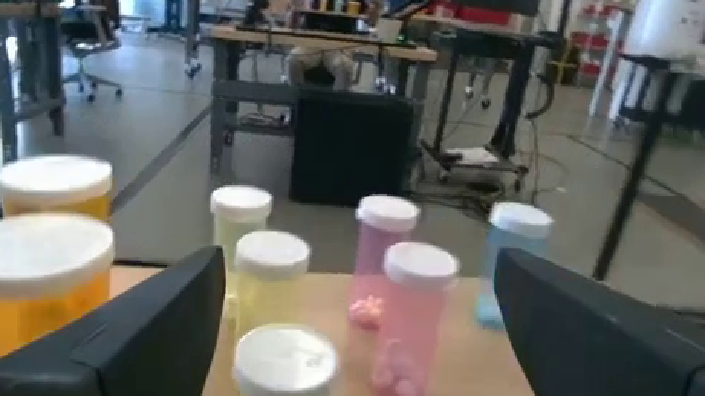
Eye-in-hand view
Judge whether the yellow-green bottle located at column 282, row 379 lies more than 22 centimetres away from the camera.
no
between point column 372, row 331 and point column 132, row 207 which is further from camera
Point column 132, row 207 is further away.
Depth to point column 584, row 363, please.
Around 8 centimetres.
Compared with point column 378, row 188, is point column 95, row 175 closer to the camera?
yes
